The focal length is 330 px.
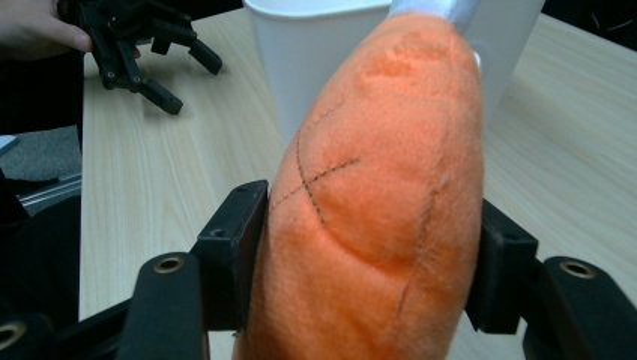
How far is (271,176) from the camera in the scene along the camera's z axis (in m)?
0.293

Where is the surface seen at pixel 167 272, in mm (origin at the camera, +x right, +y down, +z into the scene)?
(-29, 18, 63)

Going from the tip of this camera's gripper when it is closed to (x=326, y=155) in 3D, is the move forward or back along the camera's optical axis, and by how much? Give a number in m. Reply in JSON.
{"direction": "back", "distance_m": 0.040}

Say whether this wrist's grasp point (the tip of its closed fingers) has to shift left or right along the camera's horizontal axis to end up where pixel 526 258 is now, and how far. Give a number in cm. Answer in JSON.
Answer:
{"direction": "right", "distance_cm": 3.5}

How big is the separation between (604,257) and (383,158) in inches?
9.76

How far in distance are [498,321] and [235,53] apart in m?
0.451

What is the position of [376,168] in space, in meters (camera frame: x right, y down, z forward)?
(0.012, -0.002, 0.066)

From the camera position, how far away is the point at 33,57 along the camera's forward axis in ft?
1.170

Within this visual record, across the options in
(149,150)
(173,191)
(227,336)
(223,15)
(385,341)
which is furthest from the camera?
(223,15)

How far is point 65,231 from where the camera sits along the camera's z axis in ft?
1.169

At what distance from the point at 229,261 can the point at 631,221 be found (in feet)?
0.990

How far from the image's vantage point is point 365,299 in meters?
0.064

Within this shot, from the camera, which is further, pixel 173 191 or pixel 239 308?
pixel 173 191

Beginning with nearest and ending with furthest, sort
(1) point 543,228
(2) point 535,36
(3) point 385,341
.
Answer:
(3) point 385,341 → (1) point 543,228 → (2) point 535,36

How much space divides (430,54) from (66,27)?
1.263ft

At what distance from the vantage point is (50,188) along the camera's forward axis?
46.38 inches

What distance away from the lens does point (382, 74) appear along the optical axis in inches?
2.96

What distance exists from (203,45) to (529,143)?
0.364 meters

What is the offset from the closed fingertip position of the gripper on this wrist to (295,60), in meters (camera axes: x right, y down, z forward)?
(-0.022, -0.075, 0.075)

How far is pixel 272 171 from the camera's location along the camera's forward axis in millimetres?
296

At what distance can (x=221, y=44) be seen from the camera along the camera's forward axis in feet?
1.521

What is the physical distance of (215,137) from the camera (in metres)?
0.333

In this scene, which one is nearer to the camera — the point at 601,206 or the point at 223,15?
the point at 601,206

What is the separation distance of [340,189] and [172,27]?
0.386 meters

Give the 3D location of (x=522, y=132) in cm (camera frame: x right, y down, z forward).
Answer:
(19.3, -4.4, 30.6)

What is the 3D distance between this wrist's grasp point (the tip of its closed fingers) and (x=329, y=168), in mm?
43
